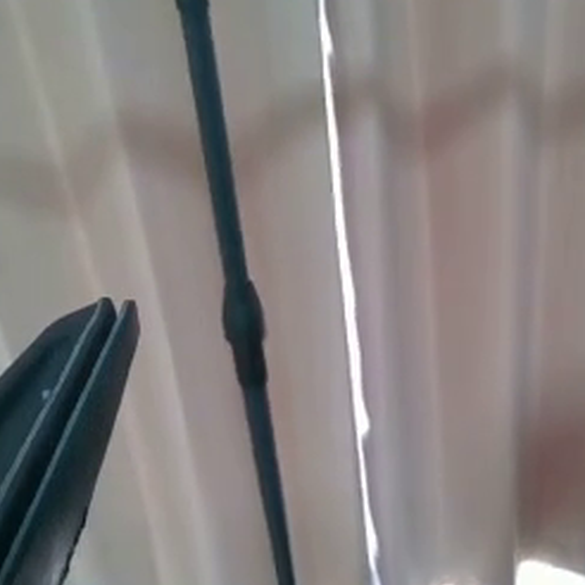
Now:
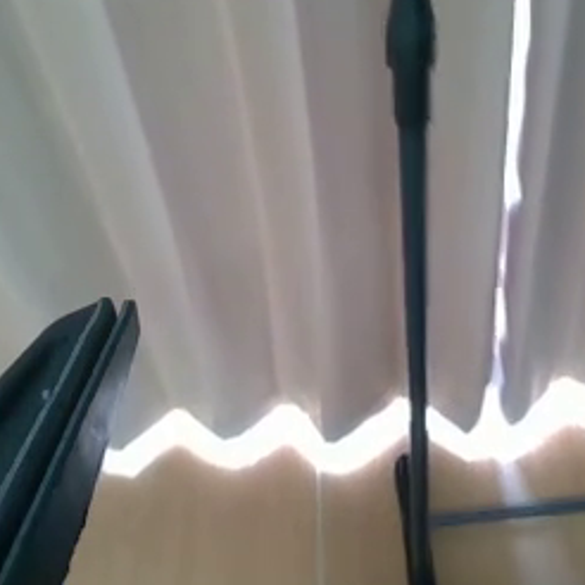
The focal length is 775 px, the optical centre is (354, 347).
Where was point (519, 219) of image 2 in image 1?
[372, 443]
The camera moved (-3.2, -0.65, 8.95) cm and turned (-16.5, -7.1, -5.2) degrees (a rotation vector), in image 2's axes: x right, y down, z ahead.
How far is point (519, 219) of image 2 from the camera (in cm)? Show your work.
Match in image 1: (372, 443)
Lens distortion: small
With the camera's turn undone = (372, 443) rotated by (16.5, 7.1, 5.2) degrees = (471, 224)
Disparity in x = 471 - 519 = -48 px
Pixels from centre = 471 - 354 = 117 px
Depth = (focal length * move right - pixels from centre * move ahead) / disparity = (775 * (-3.2) - 117 * 8.95) / (-48) = (-2480 - 1047.15) / (-48) = -3527.15 / (-48) = 73.5 cm
